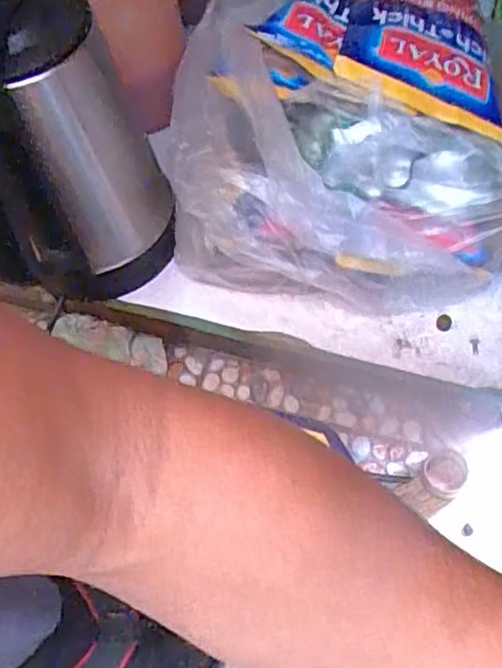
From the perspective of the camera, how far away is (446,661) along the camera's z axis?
0.799ft

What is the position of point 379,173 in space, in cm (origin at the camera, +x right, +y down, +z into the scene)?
(10.8, -13.4, 50.8)

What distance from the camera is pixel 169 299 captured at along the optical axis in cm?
59.0

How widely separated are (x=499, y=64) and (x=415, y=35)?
4.68 inches

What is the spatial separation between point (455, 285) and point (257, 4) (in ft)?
1.170

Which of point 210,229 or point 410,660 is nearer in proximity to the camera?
point 410,660

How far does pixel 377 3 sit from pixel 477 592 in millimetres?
464

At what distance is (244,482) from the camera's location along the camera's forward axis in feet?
0.778

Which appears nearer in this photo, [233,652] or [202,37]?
[233,652]

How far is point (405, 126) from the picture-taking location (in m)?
0.478

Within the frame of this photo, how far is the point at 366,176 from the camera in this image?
0.508m

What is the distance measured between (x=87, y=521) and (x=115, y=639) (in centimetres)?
32.5

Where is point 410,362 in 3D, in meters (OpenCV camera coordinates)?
(0.138, 0.024, 0.526)

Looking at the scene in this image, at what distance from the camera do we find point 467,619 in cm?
24.7

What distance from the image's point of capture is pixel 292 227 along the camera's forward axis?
49.4 cm

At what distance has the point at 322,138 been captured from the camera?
0.504 m

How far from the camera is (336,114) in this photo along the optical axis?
1.591ft

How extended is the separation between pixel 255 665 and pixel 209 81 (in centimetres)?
44.9

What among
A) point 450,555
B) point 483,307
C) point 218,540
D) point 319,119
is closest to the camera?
point 218,540

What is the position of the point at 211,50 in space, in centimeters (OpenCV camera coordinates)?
(-3.5, -24.7, 53.6)

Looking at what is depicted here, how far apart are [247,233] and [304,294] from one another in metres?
0.093

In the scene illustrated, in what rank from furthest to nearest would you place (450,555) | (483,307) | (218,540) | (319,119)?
(483,307), (319,119), (450,555), (218,540)
